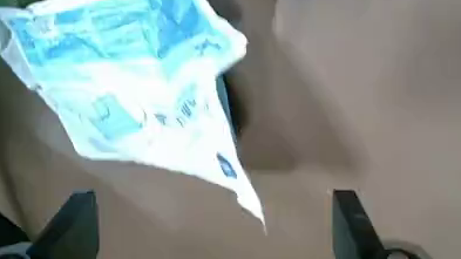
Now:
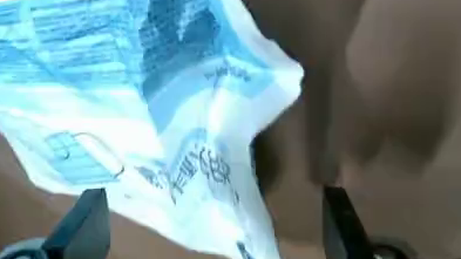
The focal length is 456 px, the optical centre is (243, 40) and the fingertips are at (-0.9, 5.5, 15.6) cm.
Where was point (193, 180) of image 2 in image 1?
[190, 119]
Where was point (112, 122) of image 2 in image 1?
[139, 82]
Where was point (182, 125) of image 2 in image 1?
[182, 81]
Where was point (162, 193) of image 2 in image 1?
[171, 131]
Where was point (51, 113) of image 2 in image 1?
[98, 81]
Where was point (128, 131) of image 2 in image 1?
[149, 87]
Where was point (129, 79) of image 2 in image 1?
[150, 50]
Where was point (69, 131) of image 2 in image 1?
[111, 93]
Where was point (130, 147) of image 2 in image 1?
[150, 99]
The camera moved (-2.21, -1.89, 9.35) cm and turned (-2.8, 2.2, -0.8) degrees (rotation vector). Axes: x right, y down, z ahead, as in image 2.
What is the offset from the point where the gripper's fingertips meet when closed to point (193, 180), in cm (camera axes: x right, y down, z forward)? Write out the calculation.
Match in image 1: (190, 119)
Lens distortion: small
With the camera's turn undone = (190, 119) rotated by (2.8, -2.2, 0.8) degrees = (172, 96)
Shift in y = 96 - 180 = -84 px
Pixels from centre = 96 - 40 = 56 px
Depth = (focal length * move down - pixels from centre * move ahead) / shift = (456 * (-1.89) - 56 * 9.35) / (-84) = (-861.84 - 523.6) / (-84) = -1385.44 / (-84) = 16.5 cm
Right of the camera = (x - centre x) * depth / focal length = (193 - 243) * 16.5 / 456 = -1.8 cm
Down from the camera = (y - centre y) * depth / focal length = (180 - 40) * 16.5 / 456 = 5.1 cm
From the fingertips = (right, down, depth) - fingertips = (-1.8, 5.1, 16.5) - (-0.9, 5.5, 15.6) = (-0.9, -0.4, 0.9) cm
Would closing now pinch that exact spot? maybe
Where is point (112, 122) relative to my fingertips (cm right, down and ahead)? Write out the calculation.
Match in image 1: (139, 82)
Lens distortion: small
With the camera's turn undone = (139, 82) rotated by (2.8, -2.2, 0.8) degrees = (120, 58)
Shift in y = 58 - 122 = -64 px
Pixels from centre = 58 - 40 = 18 px
Depth = (focal length * move down - pixels from centre * move ahead) / shift = (456 * (-1.89) - 18 * 9.35) / (-64) = (-861.84 - 168.3) / (-64) = -1030.14 / (-64) = 16.1 cm
Right of the camera = (x - centre x) * depth / focal length = (112 - 243) * 16.1 / 456 = -4.6 cm
Down from the camera = (y - centre y) * depth / focal length = (122 - 40) * 16.1 / 456 = 2.9 cm
From the fingertips = (right, down, depth) - fingertips = (-4.6, 2.9, 16.1) - (-0.9, 5.5, 15.6) = (-3.7, -2.6, 0.5) cm
Would closing now pinch that exact spot? no
